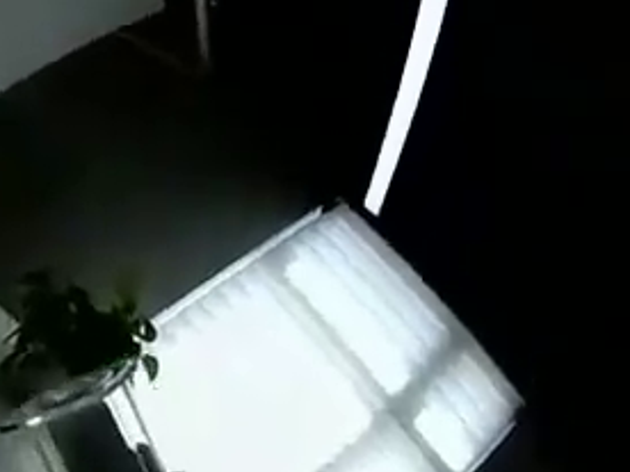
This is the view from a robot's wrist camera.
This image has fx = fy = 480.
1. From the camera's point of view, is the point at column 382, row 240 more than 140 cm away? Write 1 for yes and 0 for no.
1
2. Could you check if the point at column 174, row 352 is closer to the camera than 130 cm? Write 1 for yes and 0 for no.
0
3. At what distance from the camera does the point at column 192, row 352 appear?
Roughly 246 cm.
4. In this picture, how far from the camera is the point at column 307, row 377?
Roughly 250 cm.
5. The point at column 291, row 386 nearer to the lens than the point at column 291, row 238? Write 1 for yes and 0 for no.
1
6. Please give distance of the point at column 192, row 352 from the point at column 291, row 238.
Roughly 94 cm.
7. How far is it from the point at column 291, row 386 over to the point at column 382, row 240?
Roughly 111 cm.
